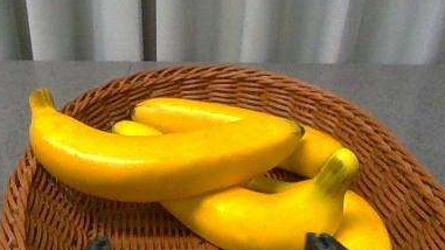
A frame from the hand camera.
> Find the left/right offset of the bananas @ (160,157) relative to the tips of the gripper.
0.5cm to the left
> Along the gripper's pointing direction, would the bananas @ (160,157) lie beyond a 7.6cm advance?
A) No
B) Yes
B)
